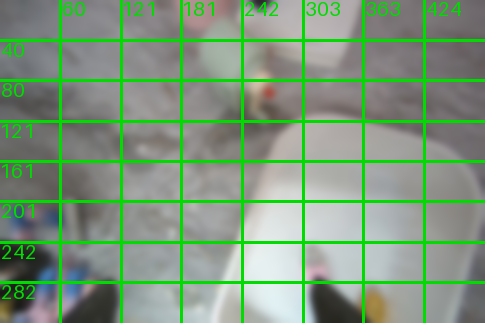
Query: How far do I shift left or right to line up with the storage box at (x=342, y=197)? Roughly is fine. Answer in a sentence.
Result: I need to move sideways to line up with the storage box at (x=342, y=197), and the move is 6 inches to the right.
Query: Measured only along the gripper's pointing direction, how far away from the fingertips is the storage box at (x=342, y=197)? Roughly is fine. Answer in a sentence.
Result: For the fingertips to be even with the storage box at (x=342, y=197), the arm must advance 6 inches.
